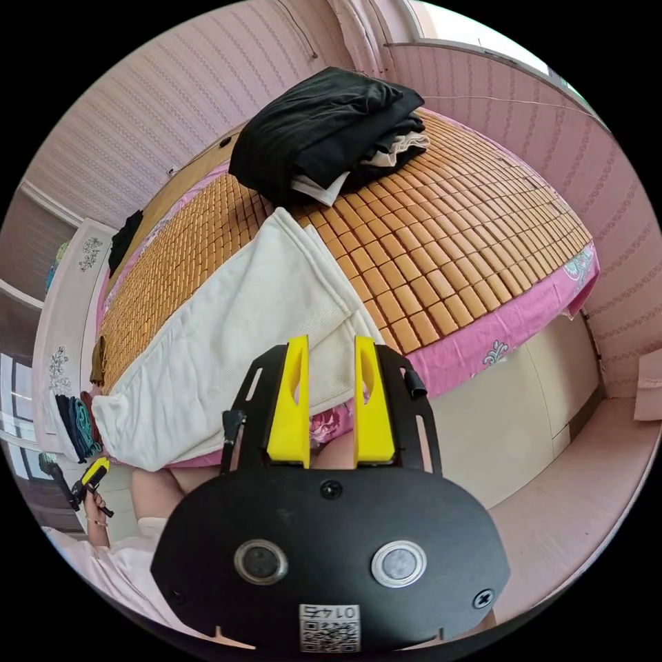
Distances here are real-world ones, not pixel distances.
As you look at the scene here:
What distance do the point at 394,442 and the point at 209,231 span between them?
579 millimetres

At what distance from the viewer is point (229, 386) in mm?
257

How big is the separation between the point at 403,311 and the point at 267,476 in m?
0.223

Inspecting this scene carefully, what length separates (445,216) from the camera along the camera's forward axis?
0.236 m

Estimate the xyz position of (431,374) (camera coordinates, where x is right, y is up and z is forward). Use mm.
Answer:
(120, -43, 215)

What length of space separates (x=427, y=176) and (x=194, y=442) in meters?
0.648

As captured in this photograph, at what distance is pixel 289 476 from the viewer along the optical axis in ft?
0.155

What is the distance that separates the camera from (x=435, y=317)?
0.695 feet

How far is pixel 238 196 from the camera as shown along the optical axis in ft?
1.338

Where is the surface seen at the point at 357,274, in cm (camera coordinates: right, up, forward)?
(3.3, 8.8, 25.4)

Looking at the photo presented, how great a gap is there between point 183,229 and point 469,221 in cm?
77.2

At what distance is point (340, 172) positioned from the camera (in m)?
0.229

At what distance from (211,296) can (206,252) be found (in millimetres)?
173

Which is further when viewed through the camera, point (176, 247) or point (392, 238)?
point (176, 247)

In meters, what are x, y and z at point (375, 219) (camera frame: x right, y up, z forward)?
(0.066, 0.186, 0.263)

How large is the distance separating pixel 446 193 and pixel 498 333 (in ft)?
0.823

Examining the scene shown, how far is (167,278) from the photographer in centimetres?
42.6

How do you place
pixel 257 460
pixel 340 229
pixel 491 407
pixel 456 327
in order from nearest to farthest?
1. pixel 257 460
2. pixel 456 327
3. pixel 340 229
4. pixel 491 407

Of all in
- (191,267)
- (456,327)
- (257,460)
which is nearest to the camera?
(257,460)

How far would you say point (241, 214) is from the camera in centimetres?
37.4

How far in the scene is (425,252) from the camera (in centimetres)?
23.1

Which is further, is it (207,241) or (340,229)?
(207,241)
